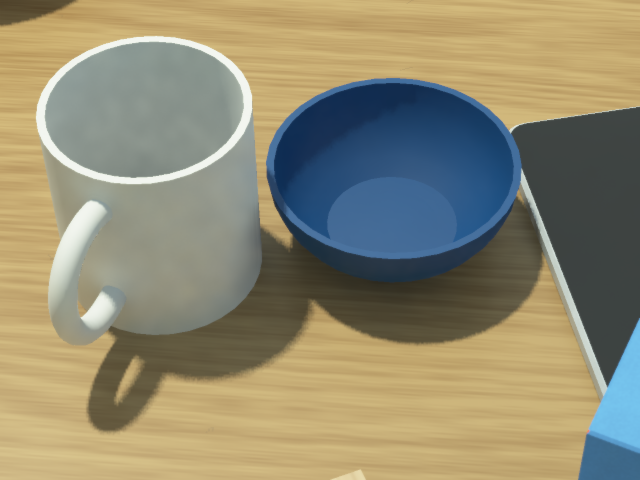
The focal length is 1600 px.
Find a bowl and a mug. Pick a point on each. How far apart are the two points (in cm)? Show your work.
Bowl: at (393, 177), depth: about 65.5 cm
Mug: at (155, 225), depth: about 56.1 cm
Gap in the image plane: about 9.0 cm
Depth gap = 65.5 - 56.1 = 9.4 cm
Straight-line distance = sqrt(gap in the image plane^2 + depth gap^2) = sqrt(9.0^2 + 9.4^2) = 13.0 cm
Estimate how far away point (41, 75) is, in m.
0.706
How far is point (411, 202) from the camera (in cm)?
64.5
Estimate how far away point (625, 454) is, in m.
0.383
